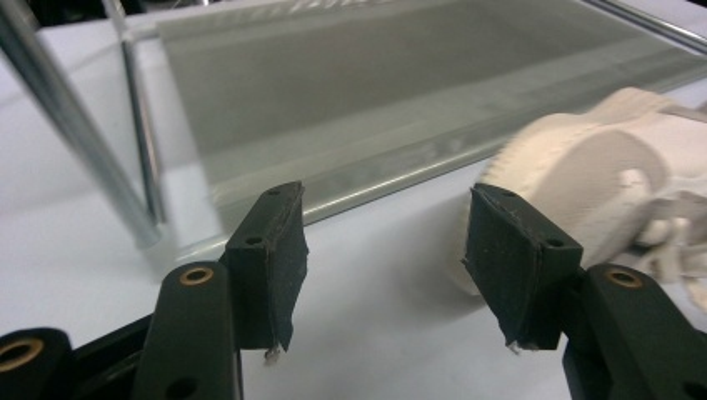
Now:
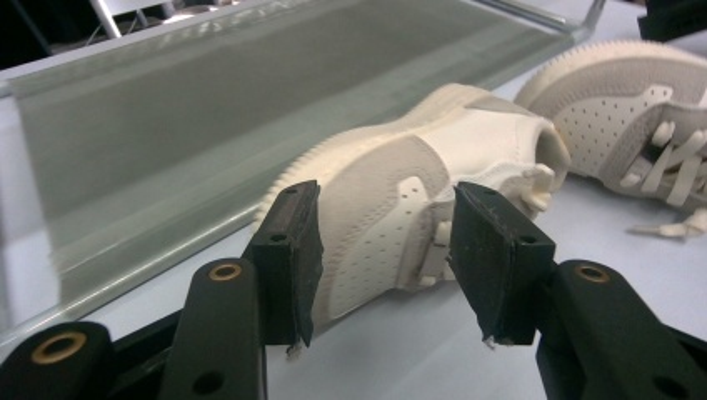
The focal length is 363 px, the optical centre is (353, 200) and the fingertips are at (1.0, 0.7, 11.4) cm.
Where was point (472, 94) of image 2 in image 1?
[660, 100]
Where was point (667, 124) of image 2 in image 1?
out of view
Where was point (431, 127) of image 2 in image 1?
[633, 124]
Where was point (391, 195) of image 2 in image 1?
[616, 183]
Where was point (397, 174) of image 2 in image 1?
[621, 163]
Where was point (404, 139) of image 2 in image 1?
[614, 131]
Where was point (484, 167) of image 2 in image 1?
[700, 173]
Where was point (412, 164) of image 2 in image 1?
[632, 156]
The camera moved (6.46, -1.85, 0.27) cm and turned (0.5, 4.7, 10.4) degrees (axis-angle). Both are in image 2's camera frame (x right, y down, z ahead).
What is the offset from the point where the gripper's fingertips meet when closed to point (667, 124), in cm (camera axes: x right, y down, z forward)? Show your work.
Same point in image 1: out of view, so can't triangulate
Depth by eye ≈ 16.9 cm
Right of the camera ≈ 14.8 cm
Down from the camera ≈ -3.6 cm
Offset = (right, down, depth) - fingertips = (14.8, -3.6, 16.9) - (1.0, 0.7, 11.4) = (13.8, -4.3, 5.5) cm
Between the fingers? no
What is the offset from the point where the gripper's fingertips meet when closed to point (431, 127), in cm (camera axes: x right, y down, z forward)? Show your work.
Same point in image 1: (633, 124)
Lens distortion: small
With the camera's turn undone = (633, 124) rotated by (-0.5, -4.7, -10.4) degrees = (571, 87)
Shift in x = 571 - 431 = 140 px
Pixels from centre = 571 - 353 = 218 px
Depth = (focal length × move right - pixels from centre × move ahead) / shift = (363 × 6.46 - 218 × 0.27) / 140 = (2344.98 - 58.86) / 140 = 2286.12 / 140 = 16.3 cm
Right of the camera = (x - centre x) × depth / focal length = (431 - 353) × 16.3 / 363 = 3.5 cm
Down from the camera = (y - centre y) × depth / focal length = (127 - 200) × 16.3 / 363 = -3.3 cm
Offset = (right, down, depth) - fingertips = (3.5, -3.3, 16.3) - (1.0, 0.7, 11.4) = (2.5, -4.0, 4.9) cm
Between the fingers? no
